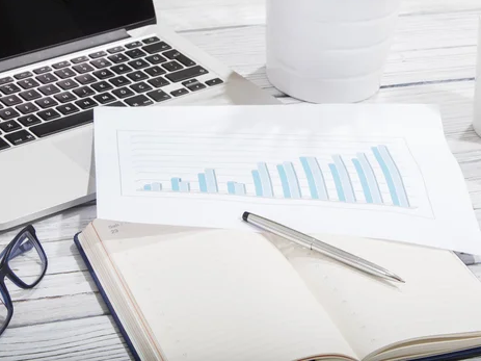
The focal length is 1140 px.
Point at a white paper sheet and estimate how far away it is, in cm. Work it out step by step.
Position in the image: (288, 170)
Endpoints: (98, 154), (465, 188)
Apparent size = √((465 − 98)² + (188 − 154)²) = 369 px
Actual size ≈ 30.0 cm
Depth = focal length × actual size ÷ apparent size = 1140 × 30.0 ÷ 369 = 92.7 cm
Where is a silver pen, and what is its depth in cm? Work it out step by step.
Position in the image: (319, 246)
Endpoints: (244, 214), (402, 281)
Apparent size = √((402 − 244)² + (281 − 214)²) = 172 px
Actual size ≈ 12.8 cm
Depth = focal length × actual size ÷ apparent size = 1140 × 12.8 ÷ 172 = 84.8 cm
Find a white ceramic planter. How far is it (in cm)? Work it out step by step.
Position in the image: (327, 39)
Endpoints: (266, 34), (391, 44)
Apparent size = √((391 − 266)² + (44 − 34)²) = 125 px
Actual size ≈ 11.2 cm
Depth = focal length × actual size ÷ apparent size = 1140 × 11.2 ÷ 125 = 102.1 cm
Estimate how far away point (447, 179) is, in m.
0.929
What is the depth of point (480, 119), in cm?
101.4
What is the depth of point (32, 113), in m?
0.996
